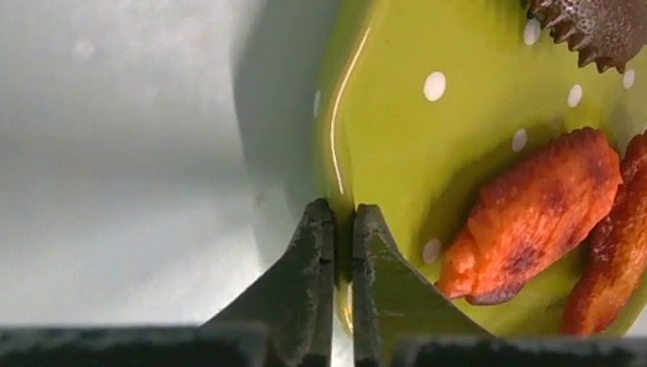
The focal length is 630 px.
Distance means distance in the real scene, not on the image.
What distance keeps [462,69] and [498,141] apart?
2.9 centimetres

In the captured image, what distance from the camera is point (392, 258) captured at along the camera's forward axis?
108 millimetres

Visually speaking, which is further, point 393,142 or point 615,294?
point 615,294

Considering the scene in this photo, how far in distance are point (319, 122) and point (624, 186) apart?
13.3cm

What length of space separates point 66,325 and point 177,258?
26mm

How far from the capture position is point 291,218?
160 millimetres

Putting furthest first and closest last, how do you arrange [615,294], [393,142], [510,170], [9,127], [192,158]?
[615,294] > [510,170] > [393,142] > [192,158] > [9,127]

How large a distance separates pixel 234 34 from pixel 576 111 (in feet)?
0.41

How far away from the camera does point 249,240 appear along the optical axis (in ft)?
0.51

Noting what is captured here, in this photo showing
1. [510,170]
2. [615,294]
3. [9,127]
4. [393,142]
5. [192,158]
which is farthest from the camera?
[615,294]

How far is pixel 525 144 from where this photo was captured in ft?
0.63

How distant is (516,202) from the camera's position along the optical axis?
0.567ft

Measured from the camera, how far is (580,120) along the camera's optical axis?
0.21 meters

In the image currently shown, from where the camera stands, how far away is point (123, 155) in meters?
0.13

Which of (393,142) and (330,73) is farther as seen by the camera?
(393,142)

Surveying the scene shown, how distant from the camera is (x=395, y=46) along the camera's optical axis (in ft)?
0.50

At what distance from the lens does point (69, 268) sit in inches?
5.17

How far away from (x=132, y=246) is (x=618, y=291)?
0.537ft

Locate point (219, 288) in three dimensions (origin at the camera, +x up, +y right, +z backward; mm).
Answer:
(-25, -25, -154)

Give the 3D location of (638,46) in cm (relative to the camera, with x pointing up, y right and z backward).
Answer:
(4.1, 9.4, -18.1)

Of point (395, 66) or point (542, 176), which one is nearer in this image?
point (395, 66)

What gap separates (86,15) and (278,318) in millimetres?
70

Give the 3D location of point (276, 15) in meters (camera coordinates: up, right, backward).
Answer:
(0.038, -0.010, -0.140)
